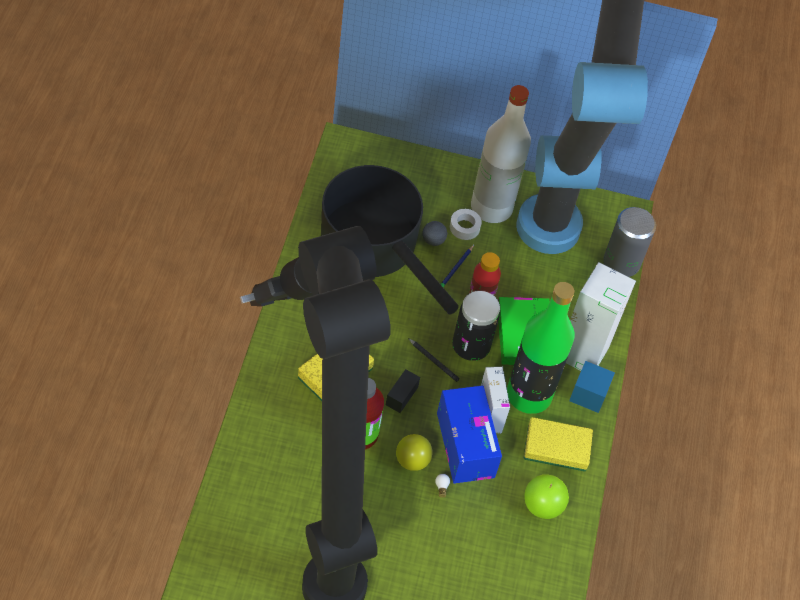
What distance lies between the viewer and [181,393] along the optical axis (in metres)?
3.37

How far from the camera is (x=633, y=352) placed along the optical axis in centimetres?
354.5

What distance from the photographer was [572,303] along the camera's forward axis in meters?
2.53

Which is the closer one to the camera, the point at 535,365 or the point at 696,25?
the point at 535,365

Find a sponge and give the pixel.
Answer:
(558, 444)

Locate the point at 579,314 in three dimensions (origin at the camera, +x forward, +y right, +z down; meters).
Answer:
(2.343, 0.283, 0.023)

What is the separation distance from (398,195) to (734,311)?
136.7cm

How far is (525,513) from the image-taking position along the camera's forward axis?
2300mm

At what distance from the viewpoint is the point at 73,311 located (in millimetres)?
3458

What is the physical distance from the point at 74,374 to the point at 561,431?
141.7 cm

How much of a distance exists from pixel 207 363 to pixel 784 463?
1.35 metres

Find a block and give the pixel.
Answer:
(402, 391)

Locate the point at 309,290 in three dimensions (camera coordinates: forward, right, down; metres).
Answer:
(1.948, -0.119, -0.012)

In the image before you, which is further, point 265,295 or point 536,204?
point 536,204

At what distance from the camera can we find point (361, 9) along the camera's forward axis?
2.62 meters

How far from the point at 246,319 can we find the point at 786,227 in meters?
1.41

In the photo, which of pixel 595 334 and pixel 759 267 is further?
pixel 759 267

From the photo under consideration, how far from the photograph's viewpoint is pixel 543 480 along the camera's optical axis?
7.438 ft

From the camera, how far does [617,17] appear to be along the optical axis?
226.9 cm
